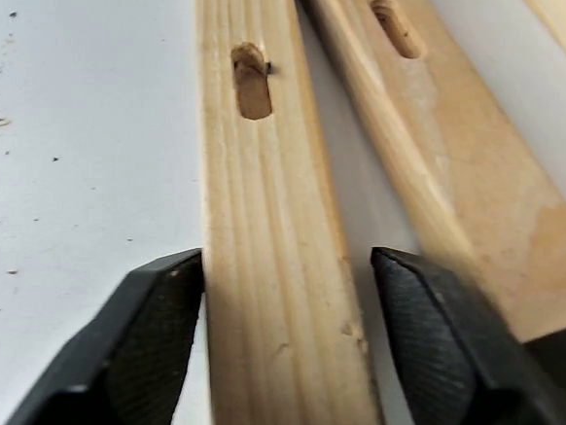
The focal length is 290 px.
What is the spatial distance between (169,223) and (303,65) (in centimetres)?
7.2

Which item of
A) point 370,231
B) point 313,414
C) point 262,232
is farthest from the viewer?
point 370,231

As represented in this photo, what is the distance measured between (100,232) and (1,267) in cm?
3.2

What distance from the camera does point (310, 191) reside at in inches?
3.46

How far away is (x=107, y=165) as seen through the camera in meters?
0.111

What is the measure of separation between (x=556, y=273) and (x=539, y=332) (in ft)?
0.057

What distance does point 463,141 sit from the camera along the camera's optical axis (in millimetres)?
94

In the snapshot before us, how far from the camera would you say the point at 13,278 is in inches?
3.66

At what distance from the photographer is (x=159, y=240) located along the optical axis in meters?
0.101

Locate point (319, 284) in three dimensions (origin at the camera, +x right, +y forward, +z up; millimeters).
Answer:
(10, 76, -19)

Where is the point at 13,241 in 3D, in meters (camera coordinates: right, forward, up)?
(-0.090, 0.098, -0.010)

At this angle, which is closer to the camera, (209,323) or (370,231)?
(209,323)

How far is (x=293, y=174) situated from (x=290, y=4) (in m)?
0.079

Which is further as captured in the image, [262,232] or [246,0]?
[246,0]

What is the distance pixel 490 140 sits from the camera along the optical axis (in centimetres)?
9.4

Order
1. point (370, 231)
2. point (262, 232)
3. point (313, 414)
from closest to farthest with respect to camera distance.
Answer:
point (313, 414) → point (262, 232) → point (370, 231)

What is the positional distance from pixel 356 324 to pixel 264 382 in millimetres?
26

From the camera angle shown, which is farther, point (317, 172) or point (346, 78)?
point (346, 78)

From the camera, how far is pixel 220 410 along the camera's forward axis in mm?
66

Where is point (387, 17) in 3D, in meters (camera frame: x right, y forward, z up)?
(0.041, 0.124, 0.077)

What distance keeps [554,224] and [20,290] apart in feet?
0.517

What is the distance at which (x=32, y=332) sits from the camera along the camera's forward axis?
0.283 feet

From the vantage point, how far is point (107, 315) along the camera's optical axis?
60 millimetres
